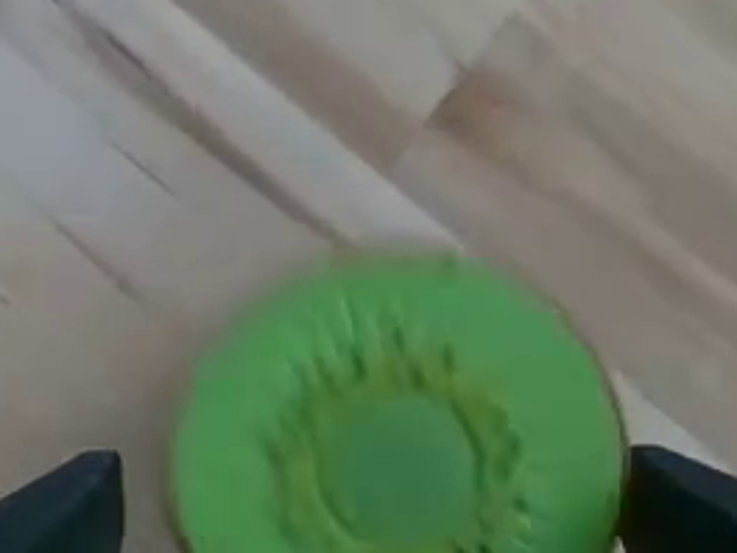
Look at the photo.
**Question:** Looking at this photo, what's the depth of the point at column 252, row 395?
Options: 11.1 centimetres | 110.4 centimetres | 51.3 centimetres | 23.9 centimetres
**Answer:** 11.1 centimetres

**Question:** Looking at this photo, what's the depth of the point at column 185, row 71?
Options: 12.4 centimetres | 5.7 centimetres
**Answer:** 12.4 centimetres

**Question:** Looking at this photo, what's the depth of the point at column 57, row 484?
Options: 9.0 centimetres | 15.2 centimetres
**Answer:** 9.0 centimetres

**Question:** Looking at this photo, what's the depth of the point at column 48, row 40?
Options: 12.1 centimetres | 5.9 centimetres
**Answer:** 12.1 centimetres

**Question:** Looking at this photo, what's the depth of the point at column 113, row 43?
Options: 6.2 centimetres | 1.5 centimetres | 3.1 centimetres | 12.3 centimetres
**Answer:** 12.3 centimetres

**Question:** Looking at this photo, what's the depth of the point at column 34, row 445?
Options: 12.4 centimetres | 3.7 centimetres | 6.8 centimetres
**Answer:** 12.4 centimetres

